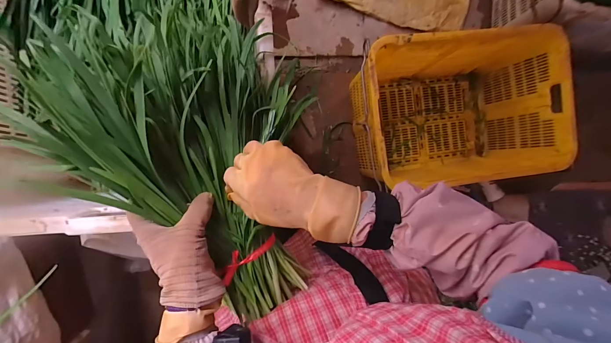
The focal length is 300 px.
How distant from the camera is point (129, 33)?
0.542 m

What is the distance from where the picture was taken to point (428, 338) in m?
0.216

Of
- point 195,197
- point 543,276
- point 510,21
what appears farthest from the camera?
point 510,21

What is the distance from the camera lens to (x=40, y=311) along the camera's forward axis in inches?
20.94

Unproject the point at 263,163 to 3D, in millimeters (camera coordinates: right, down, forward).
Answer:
(-46, -9, 322)

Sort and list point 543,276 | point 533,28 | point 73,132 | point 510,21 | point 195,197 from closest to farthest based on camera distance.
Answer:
point 543,276 < point 73,132 < point 195,197 < point 533,28 < point 510,21

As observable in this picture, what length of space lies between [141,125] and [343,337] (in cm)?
27.8

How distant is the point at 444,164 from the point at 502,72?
1.400ft

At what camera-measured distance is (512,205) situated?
1068 mm

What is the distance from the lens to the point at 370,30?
127.4 cm

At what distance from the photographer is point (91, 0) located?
0.541 m

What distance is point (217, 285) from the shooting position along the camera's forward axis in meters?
0.332

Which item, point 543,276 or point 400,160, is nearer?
point 543,276

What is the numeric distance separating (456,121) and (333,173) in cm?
60.8

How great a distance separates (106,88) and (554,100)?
1.285 m

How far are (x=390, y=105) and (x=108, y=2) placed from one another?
3.357ft

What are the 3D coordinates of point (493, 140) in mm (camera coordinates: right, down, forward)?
(815, -134, 1278)

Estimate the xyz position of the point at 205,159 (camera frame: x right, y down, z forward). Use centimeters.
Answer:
(-12.5, -1.5, 36.8)

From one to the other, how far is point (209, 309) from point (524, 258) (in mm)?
311

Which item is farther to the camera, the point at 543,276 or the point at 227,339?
the point at 227,339

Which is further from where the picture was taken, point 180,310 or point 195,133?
point 195,133

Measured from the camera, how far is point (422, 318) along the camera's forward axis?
0.767 feet

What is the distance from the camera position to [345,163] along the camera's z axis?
1.210 meters
